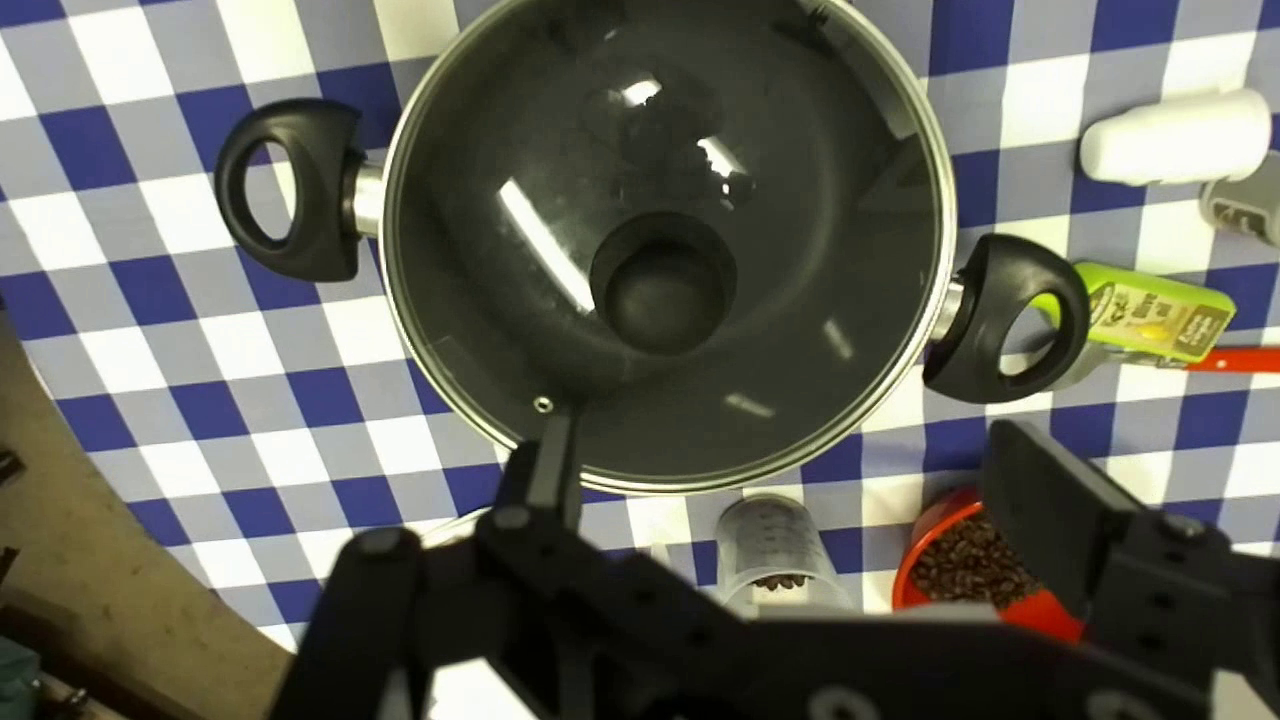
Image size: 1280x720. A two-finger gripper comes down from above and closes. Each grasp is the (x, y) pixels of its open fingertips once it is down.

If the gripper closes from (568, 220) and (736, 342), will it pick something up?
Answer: Yes

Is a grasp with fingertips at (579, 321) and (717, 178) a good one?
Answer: Yes

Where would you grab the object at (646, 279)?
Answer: [[567, 258], [763, 283]]

